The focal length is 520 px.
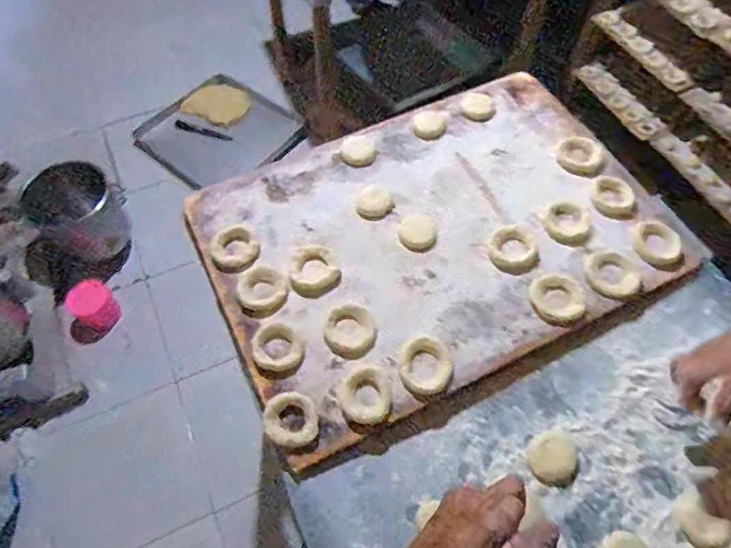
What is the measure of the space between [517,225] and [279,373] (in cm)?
36.7

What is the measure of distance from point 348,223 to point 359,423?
0.275m

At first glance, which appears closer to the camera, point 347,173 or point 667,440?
point 667,440

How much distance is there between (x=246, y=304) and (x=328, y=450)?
0.671 ft

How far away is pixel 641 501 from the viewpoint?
0.558 meters

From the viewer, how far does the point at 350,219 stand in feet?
2.390

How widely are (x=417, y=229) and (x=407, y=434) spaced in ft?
0.892

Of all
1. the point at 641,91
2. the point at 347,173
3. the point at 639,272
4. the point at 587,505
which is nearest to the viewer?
the point at 587,505

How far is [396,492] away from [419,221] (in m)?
0.349

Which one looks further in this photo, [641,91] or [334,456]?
[641,91]

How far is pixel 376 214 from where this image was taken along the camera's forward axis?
0.733 metres

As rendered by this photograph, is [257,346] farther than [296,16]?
No

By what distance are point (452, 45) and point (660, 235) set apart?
4.563 feet

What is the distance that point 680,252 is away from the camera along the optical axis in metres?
0.688

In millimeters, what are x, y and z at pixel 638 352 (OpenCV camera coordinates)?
(335, 97, 643)

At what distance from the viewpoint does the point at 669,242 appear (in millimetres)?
695

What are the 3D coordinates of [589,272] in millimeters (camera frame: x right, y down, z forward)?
(291, -1, 680)

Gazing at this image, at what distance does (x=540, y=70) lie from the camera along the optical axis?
1858 millimetres

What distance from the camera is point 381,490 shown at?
0.570m

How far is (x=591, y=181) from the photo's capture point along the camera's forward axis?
737mm

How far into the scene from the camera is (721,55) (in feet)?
4.846

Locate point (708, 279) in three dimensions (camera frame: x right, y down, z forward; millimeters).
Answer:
(456, 7, 695)

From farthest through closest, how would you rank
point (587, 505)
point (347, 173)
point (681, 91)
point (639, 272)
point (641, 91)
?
point (641, 91)
point (681, 91)
point (347, 173)
point (639, 272)
point (587, 505)
